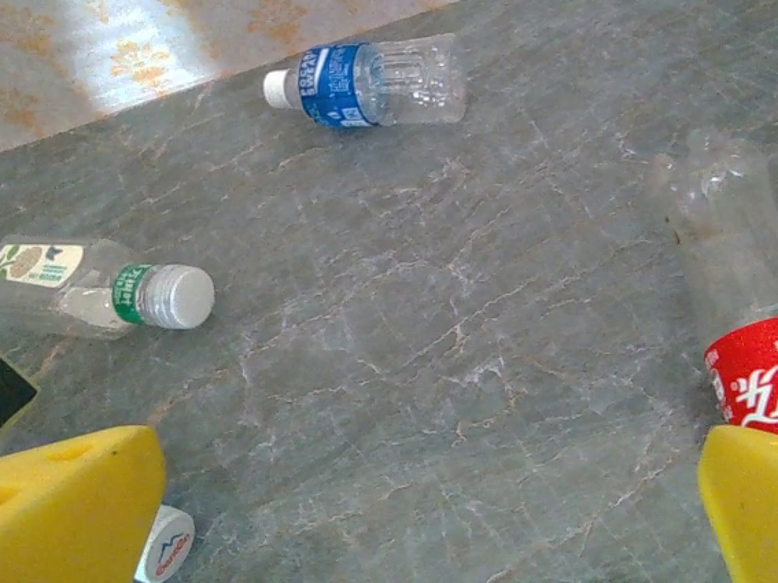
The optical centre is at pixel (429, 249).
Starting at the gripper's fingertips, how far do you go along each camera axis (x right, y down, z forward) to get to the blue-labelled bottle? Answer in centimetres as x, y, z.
(-5.9, -15.4, 29.6)
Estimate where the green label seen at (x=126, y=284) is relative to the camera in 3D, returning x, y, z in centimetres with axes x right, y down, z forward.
(-19.0, 2.2, 33.4)
